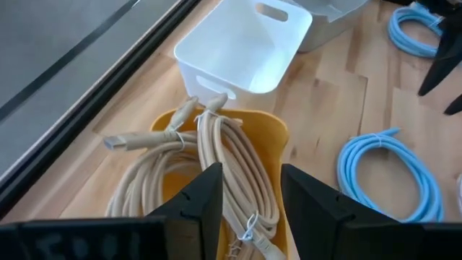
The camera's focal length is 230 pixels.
Which lateral direction decreases the gripper's distance from the yellow bin @ (x=263, y=127)? Right.
Is a 17 centimetres forward movement of the gripper going to overshoot the white bin @ (x=234, y=53) with the fingertips? (Y/N) N.
i need to know: does the white bin @ (x=234, y=53) go farther from the camera or closer to the camera when it's moved to the yellow bin @ (x=263, y=127)? Closer.
